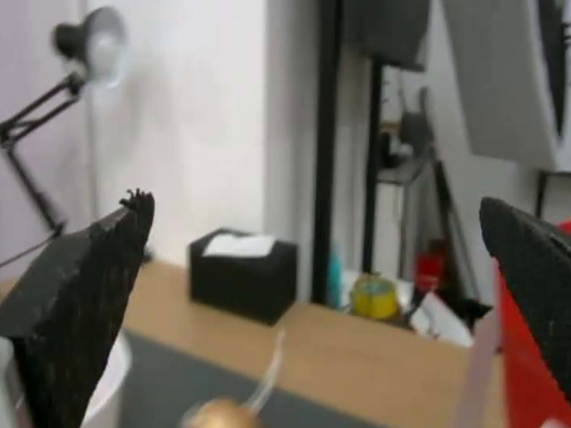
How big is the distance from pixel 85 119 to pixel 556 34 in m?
1.648

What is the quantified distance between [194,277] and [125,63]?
15.47 inches

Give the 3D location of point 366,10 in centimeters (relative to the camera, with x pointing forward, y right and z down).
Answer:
(87.2, 18.0, -33.8)

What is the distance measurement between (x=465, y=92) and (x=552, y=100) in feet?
1.476

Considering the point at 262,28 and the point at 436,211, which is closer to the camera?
the point at 262,28

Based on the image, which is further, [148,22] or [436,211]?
[436,211]

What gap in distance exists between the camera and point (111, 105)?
103.9cm

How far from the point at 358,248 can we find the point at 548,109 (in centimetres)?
77.9

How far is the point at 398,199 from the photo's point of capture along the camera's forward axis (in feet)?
6.210

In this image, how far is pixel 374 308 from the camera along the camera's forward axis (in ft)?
3.552

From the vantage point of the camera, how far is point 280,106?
35.99 inches

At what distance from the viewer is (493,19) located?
151.0 centimetres

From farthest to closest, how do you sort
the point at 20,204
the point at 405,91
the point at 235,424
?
the point at 405,91, the point at 20,204, the point at 235,424

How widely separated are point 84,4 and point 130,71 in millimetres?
194

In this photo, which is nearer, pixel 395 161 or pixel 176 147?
pixel 176 147

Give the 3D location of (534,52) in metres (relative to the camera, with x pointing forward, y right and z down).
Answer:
(1.367, 0.868, -0.423)

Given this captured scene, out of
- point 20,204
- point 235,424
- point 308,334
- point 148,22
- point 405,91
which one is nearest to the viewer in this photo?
point 235,424

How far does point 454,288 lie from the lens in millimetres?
2755

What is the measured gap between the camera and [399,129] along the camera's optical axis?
2.478 metres

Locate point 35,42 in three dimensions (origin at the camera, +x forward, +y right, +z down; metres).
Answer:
(1.108, -0.707, -0.365)

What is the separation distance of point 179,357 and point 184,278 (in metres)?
0.290

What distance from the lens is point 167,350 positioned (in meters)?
0.685

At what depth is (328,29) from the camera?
874 mm
